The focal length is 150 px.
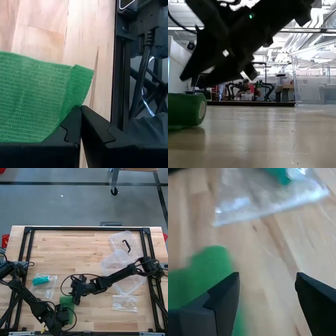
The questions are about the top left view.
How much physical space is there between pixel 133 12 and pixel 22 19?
103mm

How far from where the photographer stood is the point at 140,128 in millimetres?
500

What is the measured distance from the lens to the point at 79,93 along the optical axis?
12.3 centimetres

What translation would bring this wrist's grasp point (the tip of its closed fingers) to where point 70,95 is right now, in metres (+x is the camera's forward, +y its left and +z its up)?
(0.012, 0.007, 0.010)

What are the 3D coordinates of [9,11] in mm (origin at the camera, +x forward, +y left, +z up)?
(120, 62, 61)

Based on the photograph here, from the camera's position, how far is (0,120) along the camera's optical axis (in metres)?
0.10

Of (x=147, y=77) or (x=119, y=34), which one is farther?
(x=147, y=77)

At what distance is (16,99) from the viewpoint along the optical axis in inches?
4.21

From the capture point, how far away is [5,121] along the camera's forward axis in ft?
0.34

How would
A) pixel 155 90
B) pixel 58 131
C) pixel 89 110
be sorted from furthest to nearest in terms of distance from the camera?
pixel 155 90 > pixel 89 110 > pixel 58 131

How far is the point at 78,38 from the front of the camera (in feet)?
0.47

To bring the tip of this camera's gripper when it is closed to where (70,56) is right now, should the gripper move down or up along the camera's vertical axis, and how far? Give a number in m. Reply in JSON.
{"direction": "up", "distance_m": 0.045}

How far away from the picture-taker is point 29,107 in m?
0.11

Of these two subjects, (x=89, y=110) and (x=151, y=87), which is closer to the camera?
(x=89, y=110)

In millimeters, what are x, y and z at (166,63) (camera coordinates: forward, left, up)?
(1161, -586, 148)

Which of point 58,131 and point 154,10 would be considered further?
point 154,10

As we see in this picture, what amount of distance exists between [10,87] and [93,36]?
9.2 centimetres

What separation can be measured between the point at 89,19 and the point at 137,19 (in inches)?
1.77

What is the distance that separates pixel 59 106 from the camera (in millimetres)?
120

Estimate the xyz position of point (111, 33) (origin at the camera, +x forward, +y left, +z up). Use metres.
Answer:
(0.162, -0.028, 0.052)

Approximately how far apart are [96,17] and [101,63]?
0.05m

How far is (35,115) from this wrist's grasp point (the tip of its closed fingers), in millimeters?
33

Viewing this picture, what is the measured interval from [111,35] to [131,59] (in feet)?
0.10

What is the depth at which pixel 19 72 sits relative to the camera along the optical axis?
0.11 meters

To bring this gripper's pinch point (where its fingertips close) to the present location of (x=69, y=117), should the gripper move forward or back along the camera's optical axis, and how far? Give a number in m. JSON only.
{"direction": "back", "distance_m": 0.029}

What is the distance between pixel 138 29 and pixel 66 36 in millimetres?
67

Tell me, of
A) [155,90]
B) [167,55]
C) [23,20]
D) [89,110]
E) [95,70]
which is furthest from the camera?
[155,90]
